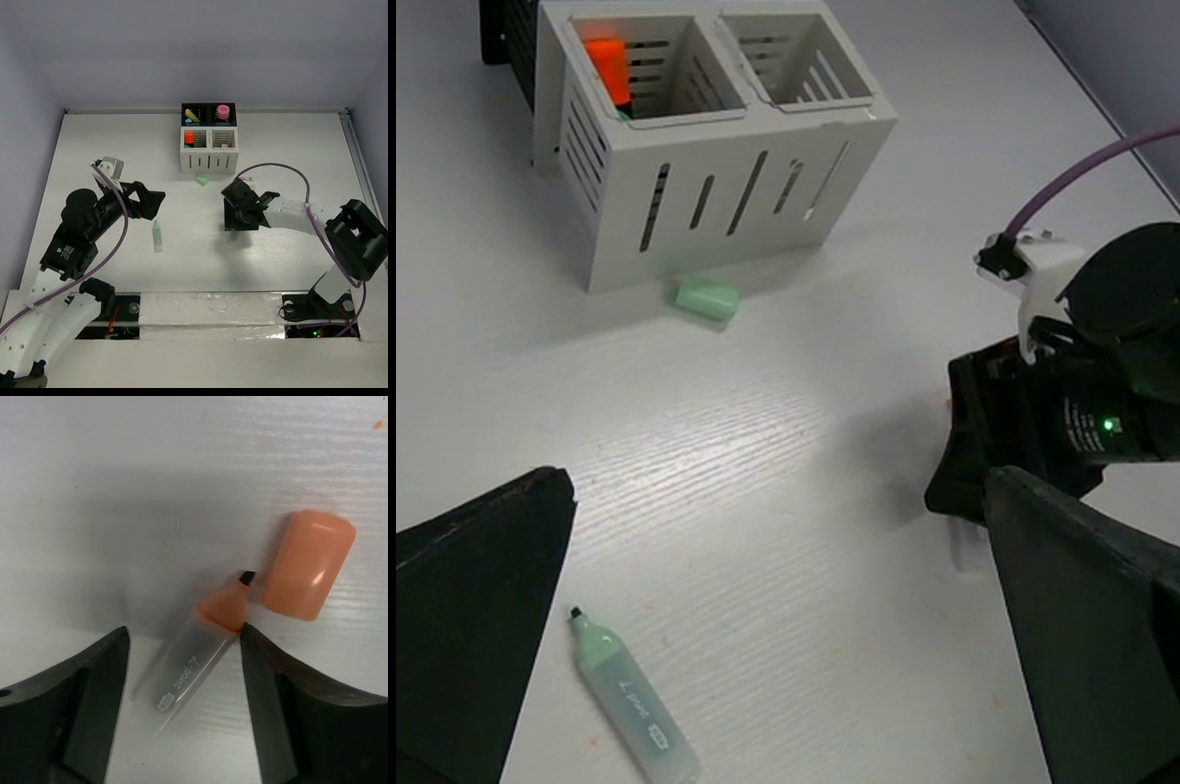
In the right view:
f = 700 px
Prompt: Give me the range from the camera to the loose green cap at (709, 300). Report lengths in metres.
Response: around 0.460 metres

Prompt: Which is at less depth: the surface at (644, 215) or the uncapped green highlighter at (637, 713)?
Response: the uncapped green highlighter at (637, 713)

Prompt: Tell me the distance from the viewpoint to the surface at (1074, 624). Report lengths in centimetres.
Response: around 10.1 centimetres

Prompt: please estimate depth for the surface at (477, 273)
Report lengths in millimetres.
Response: around 433 millimetres

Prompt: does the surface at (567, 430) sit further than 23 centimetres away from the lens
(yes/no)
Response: yes

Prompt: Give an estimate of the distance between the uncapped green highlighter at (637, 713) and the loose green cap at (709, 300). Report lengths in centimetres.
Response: around 25.0 centimetres

